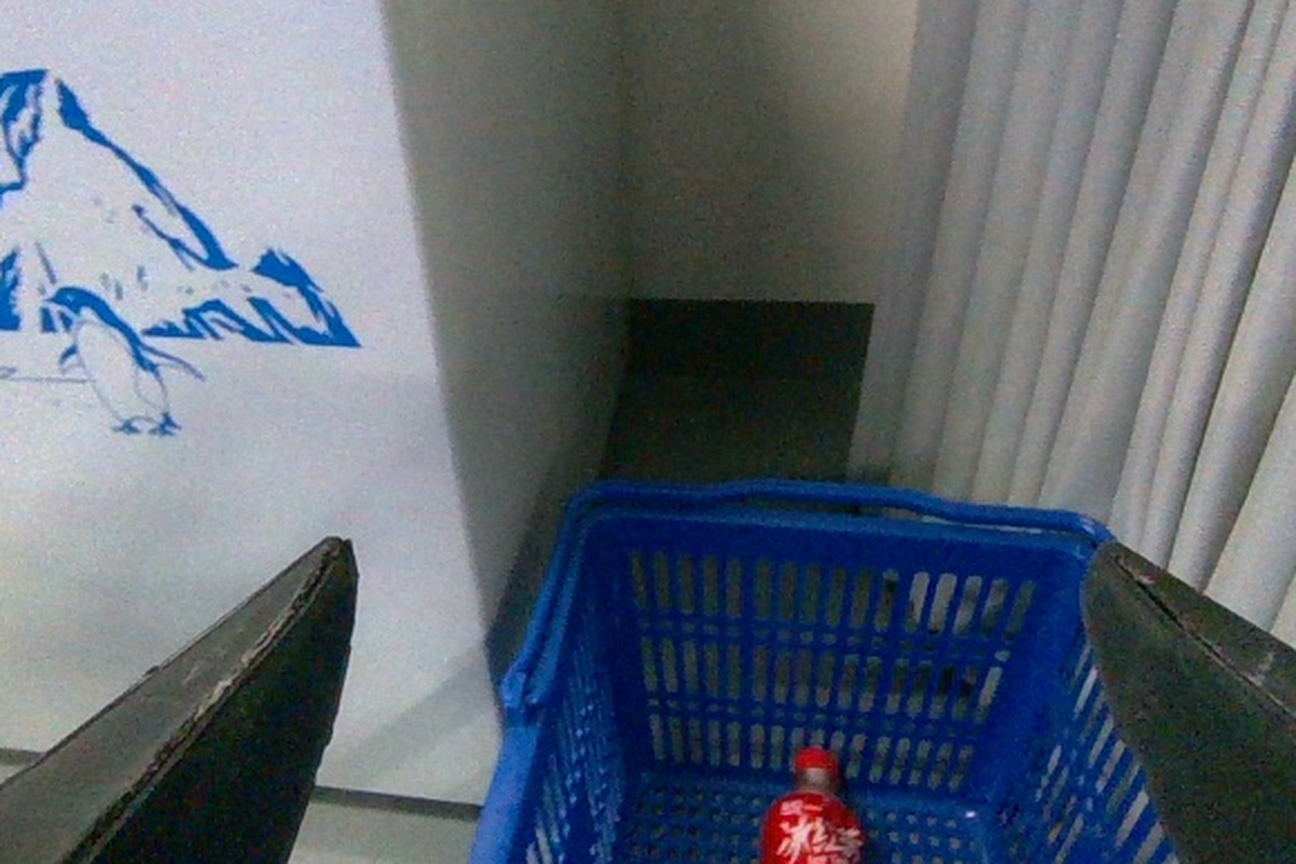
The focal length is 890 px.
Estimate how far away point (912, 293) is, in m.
0.722
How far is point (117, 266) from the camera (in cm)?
39.7
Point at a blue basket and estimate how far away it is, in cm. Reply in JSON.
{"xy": [662, 610], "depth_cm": 58.1}
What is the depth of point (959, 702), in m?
0.606
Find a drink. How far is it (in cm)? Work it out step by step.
Location: (816, 845)
Opposite edges: (763, 822), (859, 822)
Span in the image = 859 - 763 = 96 px
True span ~ 6.3 cm
Depth = focal length * true span / span in the image = 890 * 6.3 / 96 = 58.4 cm
